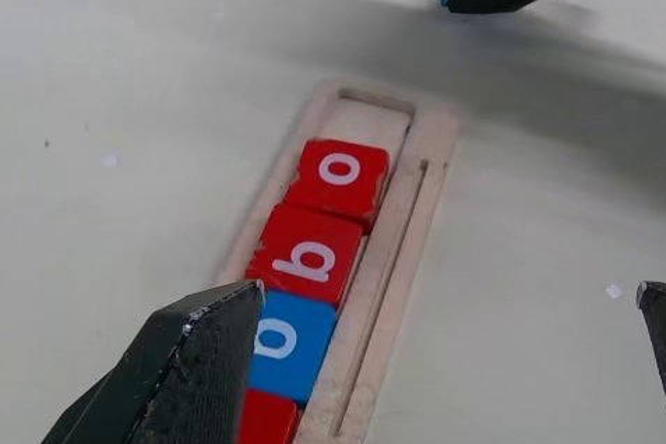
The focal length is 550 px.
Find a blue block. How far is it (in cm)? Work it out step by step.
Pixel: (295, 331)
Endpoints: (275, 392), (304, 297)
Size in the image = √((304 − 275)² + (392 − 297)²) = 99 px
Physical size ≈ 2.9 cm
Depth = focal length × physical size / size in the image = 550 × 2.9 / 99 = 16.1 cm
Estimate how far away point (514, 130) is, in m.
0.211
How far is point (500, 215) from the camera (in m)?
0.191
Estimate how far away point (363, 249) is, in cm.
18.1
